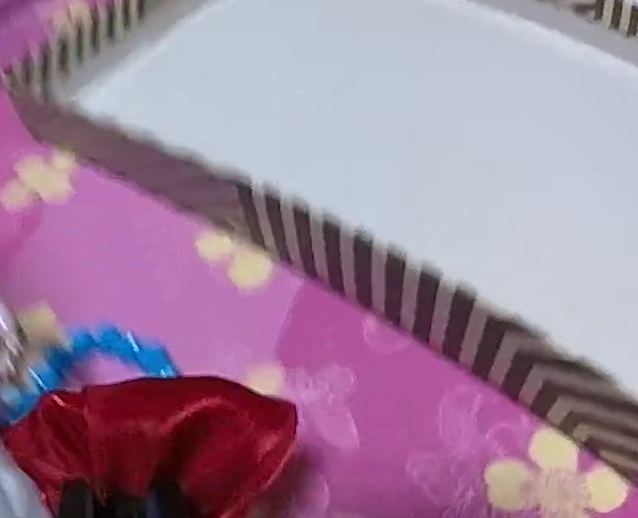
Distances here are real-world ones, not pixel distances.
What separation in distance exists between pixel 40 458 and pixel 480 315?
0.389 ft

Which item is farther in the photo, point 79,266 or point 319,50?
point 319,50

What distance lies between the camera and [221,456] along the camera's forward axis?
0.404ft

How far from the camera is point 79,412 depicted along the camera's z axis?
0.116 meters

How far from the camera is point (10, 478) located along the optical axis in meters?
0.134

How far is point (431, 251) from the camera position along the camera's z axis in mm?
218

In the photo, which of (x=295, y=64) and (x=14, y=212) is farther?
(x=295, y=64)

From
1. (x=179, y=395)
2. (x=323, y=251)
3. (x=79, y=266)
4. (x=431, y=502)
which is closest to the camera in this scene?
(x=179, y=395)

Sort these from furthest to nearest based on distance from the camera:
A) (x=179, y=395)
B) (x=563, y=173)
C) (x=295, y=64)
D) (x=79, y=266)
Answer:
1. (x=295, y=64)
2. (x=563, y=173)
3. (x=79, y=266)
4. (x=179, y=395)

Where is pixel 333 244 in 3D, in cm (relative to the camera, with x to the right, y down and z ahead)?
(0.4, -0.5, 18.5)

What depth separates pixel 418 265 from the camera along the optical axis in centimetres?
16.7

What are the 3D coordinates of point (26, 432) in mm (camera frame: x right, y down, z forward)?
(-63, 38, 118)

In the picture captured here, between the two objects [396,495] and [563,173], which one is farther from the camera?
[563,173]

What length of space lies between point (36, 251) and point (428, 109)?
0.183 metres

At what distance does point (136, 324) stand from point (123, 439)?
94 millimetres

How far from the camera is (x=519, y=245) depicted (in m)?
0.219

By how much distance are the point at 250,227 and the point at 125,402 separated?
10.1 centimetres

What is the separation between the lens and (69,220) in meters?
0.240

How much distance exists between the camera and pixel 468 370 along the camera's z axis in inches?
7.46

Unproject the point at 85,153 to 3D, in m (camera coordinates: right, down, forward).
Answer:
(-0.100, -0.048, 0.252)

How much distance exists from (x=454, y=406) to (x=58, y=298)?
0.148m

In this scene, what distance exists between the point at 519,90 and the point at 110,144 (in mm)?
192

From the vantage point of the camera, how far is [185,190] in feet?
0.727
